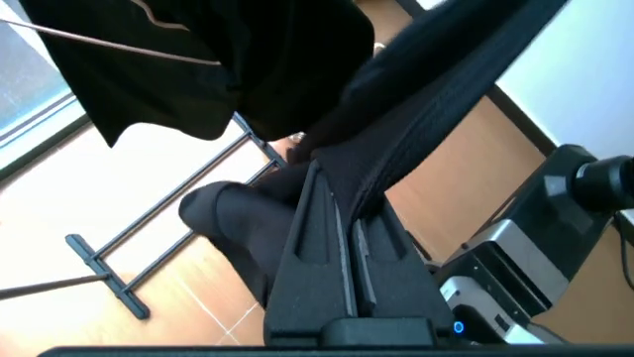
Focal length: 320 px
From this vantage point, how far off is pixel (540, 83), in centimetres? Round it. 135 cm
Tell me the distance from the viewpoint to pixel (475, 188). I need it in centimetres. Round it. 148 cm
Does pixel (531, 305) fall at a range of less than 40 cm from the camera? No
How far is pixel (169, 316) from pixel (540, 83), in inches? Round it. 69 in
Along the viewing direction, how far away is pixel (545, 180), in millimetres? 547 mm
